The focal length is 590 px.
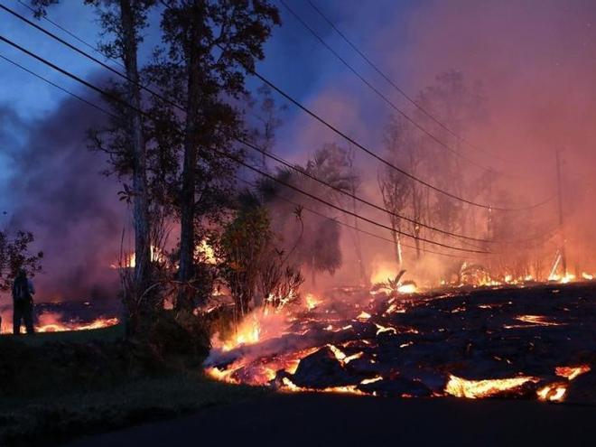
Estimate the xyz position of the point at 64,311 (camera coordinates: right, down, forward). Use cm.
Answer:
(-1559, 585, 3954)

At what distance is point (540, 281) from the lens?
49939 mm

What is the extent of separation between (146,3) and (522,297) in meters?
18.4

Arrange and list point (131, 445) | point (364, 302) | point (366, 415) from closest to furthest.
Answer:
point (131, 445), point (366, 415), point (364, 302)

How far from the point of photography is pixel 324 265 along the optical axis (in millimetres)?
53164

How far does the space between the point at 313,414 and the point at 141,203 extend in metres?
11.2

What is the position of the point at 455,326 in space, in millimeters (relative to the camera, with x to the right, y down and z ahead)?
(4396, 2873, 16561)

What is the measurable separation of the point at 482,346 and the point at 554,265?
40.6m

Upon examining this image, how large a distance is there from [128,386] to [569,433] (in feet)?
25.9

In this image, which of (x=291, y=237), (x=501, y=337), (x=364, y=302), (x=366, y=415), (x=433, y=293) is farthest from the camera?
(x=291, y=237)

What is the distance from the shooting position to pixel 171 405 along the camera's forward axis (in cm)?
956

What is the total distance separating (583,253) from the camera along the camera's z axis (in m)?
56.0

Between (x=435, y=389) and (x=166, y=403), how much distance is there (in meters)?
4.71

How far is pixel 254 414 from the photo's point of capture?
9.33 metres

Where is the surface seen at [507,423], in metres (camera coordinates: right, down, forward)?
(2.86, 2.74, 8.13)

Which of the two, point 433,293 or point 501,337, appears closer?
point 501,337

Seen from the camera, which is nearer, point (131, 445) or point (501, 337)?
point (131, 445)

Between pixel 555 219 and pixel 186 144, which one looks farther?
pixel 555 219

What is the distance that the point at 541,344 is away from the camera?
12.6 metres

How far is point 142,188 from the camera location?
1873 cm

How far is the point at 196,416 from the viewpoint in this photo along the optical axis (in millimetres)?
9190

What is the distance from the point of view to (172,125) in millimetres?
19971

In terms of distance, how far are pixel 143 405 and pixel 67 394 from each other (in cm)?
215
